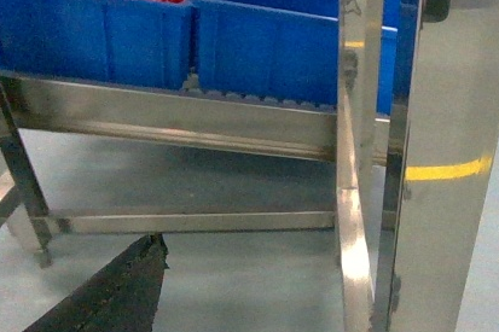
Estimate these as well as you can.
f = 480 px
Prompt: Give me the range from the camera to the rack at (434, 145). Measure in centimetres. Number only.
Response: 19.3

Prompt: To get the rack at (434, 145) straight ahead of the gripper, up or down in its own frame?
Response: down

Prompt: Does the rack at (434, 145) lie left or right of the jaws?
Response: right

